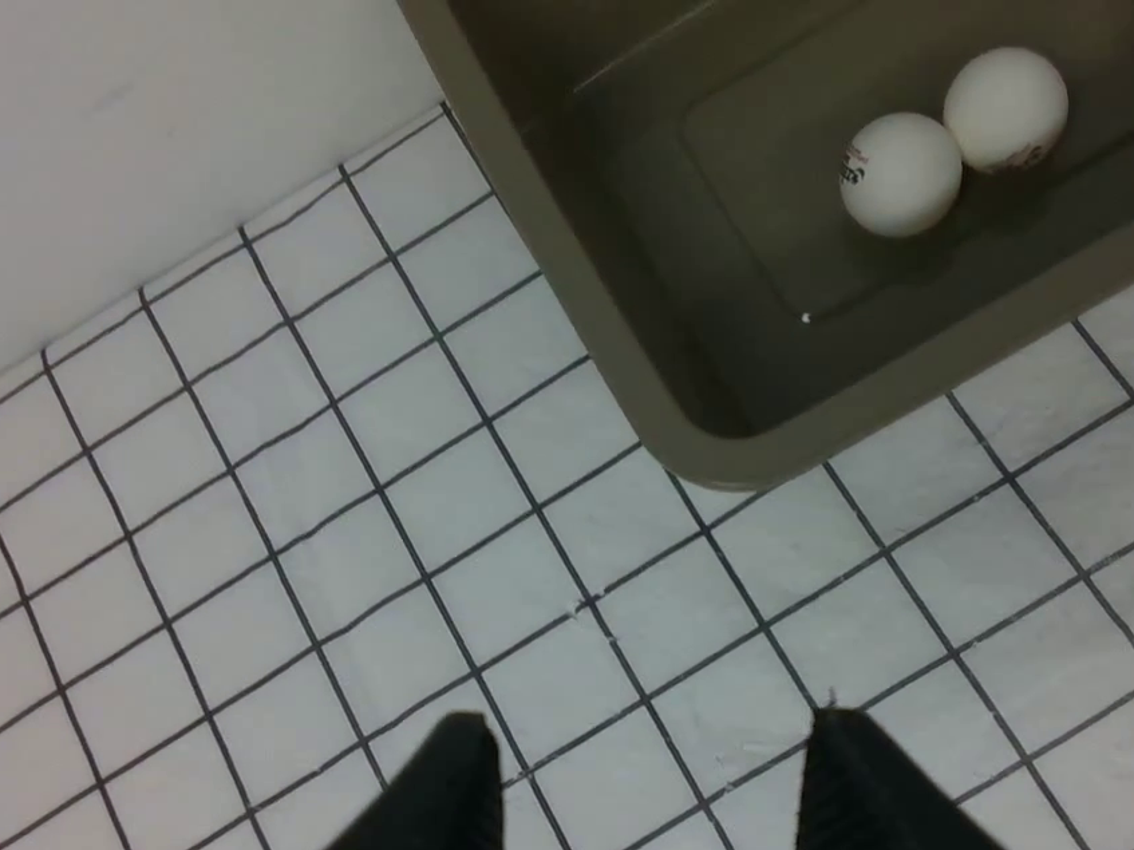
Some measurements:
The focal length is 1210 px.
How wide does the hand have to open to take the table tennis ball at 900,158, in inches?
1.5
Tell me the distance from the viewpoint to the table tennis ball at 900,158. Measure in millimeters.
398
